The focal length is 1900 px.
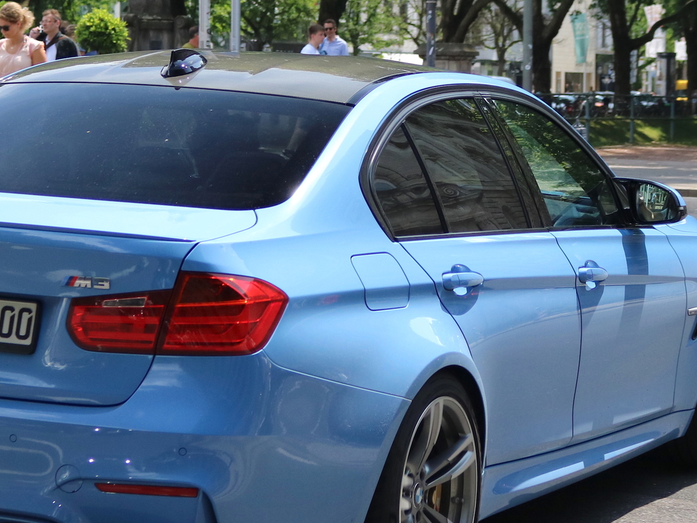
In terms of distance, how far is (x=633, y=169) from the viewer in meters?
30.8

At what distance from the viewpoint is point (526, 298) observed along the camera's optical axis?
5.64 meters

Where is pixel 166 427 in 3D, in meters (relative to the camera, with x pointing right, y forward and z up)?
(-0.42, 4.43, -0.39)

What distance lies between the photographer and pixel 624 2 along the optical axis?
220 feet

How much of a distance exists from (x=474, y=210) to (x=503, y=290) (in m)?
0.27

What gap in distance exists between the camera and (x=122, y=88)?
548 cm

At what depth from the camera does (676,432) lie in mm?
7058

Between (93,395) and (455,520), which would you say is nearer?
(93,395)

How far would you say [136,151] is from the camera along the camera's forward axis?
5.13 meters

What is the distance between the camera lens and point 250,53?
616 centimetres

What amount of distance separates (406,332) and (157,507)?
34.4 inches

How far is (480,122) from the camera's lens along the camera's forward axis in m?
5.93

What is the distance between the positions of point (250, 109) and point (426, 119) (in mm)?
599

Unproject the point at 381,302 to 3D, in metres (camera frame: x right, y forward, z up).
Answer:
(0.09, 4.92, -0.11)

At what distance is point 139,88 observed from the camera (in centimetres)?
546

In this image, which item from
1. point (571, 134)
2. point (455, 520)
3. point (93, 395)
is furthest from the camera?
point (571, 134)

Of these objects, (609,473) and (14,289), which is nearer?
(14,289)

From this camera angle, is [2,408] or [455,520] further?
[455,520]

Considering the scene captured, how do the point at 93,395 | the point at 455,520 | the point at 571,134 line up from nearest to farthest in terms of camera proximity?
the point at 93,395
the point at 455,520
the point at 571,134

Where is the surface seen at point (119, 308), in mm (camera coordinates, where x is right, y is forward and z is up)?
(-541, 4503, -110)

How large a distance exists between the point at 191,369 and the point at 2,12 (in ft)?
42.4

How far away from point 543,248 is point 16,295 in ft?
6.23

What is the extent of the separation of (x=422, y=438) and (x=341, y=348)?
48 cm
